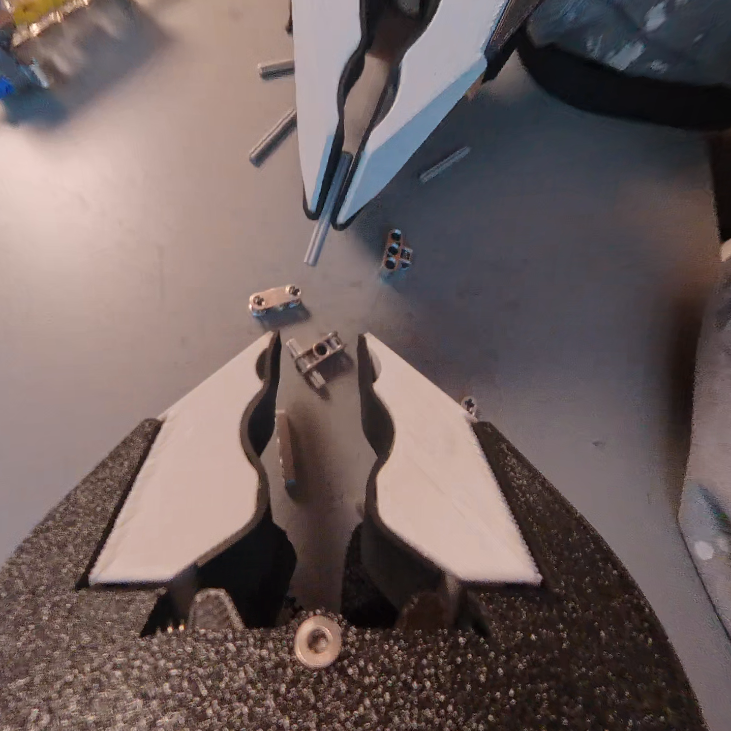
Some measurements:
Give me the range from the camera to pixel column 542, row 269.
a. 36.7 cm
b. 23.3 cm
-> b
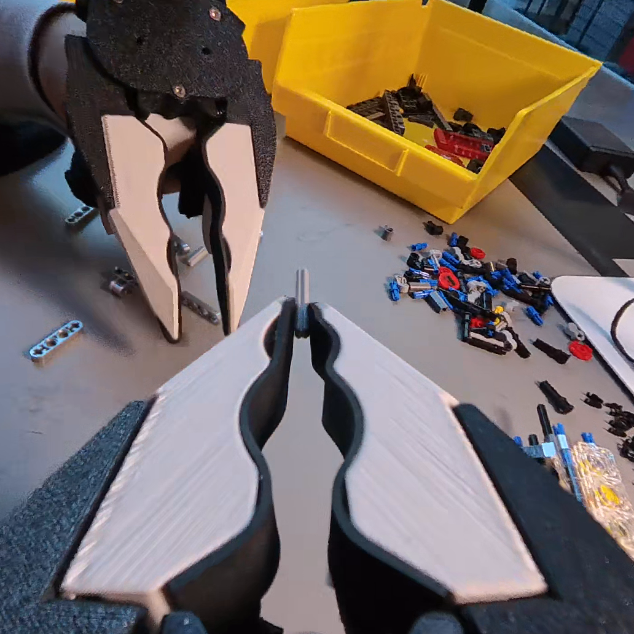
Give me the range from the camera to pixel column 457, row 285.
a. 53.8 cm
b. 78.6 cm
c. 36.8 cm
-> c
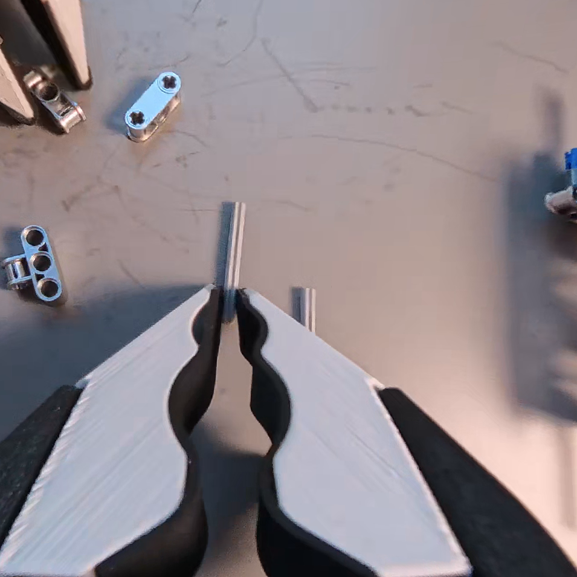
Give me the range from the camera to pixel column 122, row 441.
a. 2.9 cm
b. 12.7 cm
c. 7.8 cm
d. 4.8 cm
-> c
